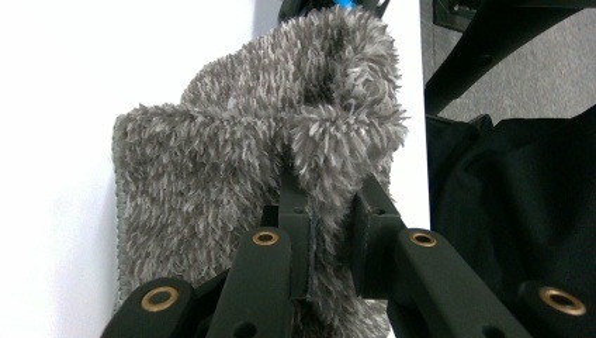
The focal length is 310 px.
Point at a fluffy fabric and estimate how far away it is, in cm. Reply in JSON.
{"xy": [294, 96], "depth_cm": 11.9}
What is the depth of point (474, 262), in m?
0.267
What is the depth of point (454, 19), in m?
1.113
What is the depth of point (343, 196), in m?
0.091
